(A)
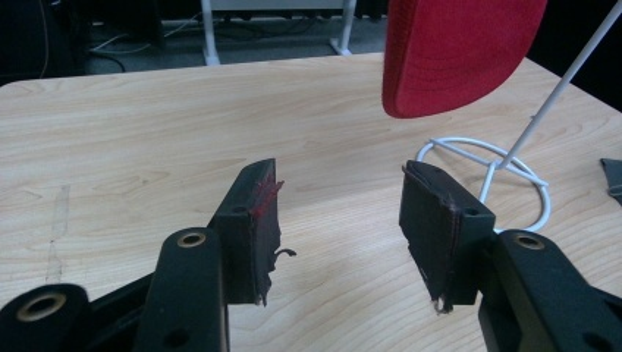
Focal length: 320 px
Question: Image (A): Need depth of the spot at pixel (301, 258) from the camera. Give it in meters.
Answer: Roughly 0.249 meters.

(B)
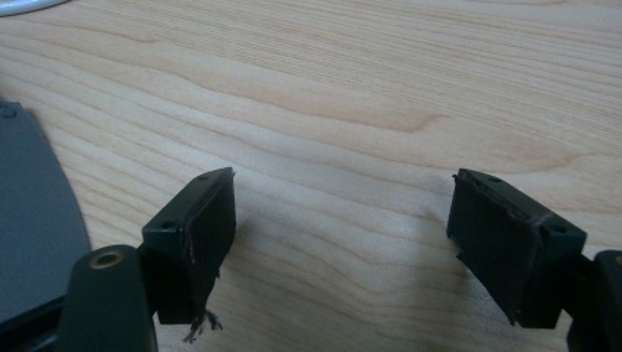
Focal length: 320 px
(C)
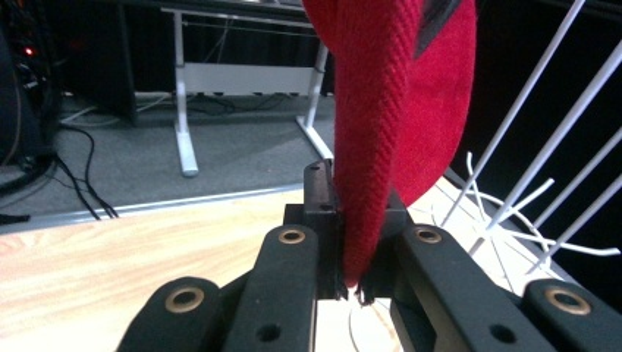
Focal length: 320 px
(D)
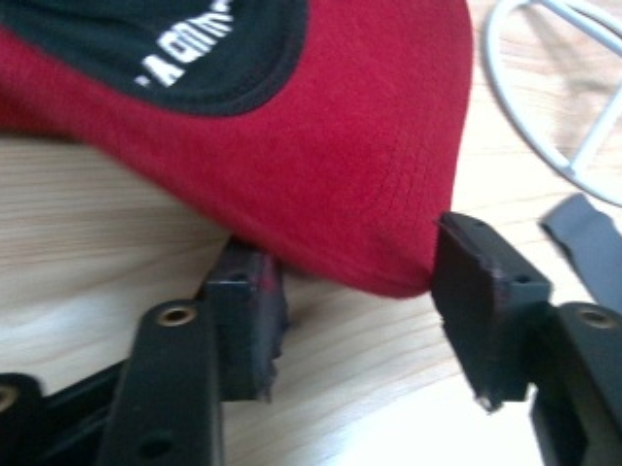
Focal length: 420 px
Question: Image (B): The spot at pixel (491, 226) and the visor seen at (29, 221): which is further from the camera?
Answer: The visor seen at (29, 221).

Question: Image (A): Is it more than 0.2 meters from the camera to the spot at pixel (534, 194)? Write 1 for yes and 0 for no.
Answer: 1

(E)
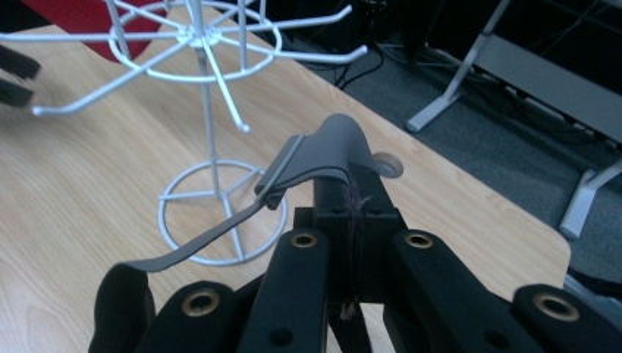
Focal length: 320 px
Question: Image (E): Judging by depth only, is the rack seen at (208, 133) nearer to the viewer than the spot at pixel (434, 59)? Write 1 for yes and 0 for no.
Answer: 1

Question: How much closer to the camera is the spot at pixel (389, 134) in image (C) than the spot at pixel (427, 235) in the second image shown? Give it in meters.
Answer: 0.040 meters.

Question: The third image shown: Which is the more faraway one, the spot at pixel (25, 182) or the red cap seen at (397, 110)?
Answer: The spot at pixel (25, 182).

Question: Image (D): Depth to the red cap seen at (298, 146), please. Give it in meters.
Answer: Roughly 0.135 meters.

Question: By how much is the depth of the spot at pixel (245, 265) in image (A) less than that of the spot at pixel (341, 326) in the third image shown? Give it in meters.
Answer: 0.320 meters.

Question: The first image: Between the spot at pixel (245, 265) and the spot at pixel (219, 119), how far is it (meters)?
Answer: Roughly 0.307 meters.

